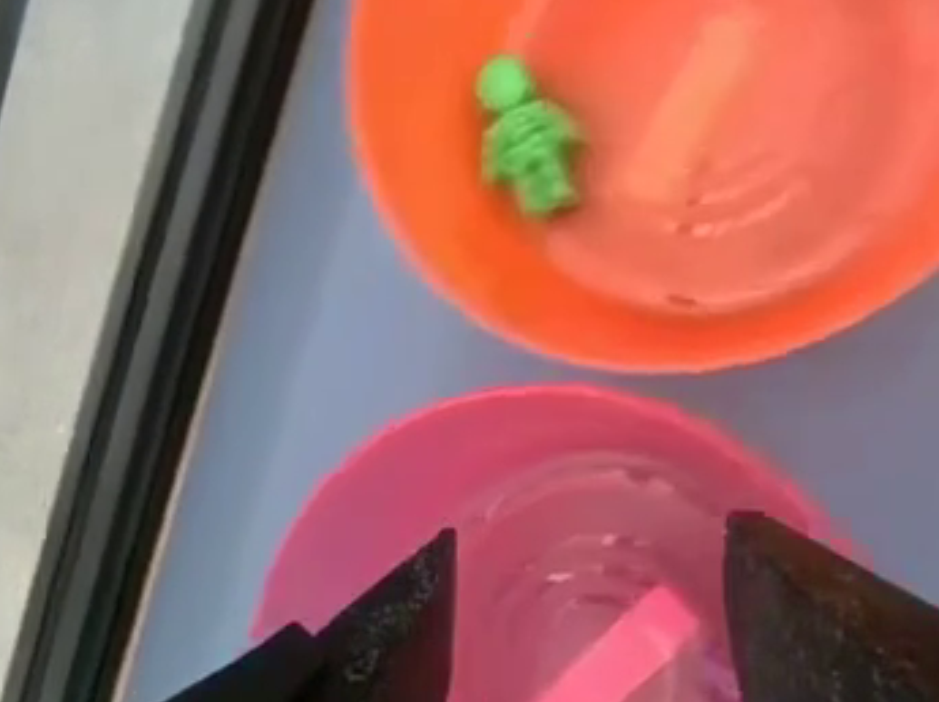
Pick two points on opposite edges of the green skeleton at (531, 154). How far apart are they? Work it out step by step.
Physical span ≈ 3.1 cm
Endpoints: (525, 69), (537, 218)
Apparent span = √((537 − 525)² + (218 − 69)²) = 149 px
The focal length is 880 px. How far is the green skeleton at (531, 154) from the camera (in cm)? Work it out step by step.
Depth = focal length × physical span / apparent span = 880 × 3.1 / 149 = 18.3 cm
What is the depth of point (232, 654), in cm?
22.4
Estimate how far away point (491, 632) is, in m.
0.194
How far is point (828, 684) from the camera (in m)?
0.078
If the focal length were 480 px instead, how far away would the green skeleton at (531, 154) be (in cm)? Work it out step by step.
Depth = focal length × physical span / apparent span = 480 × 3.1 / 149 = 10.0 cm
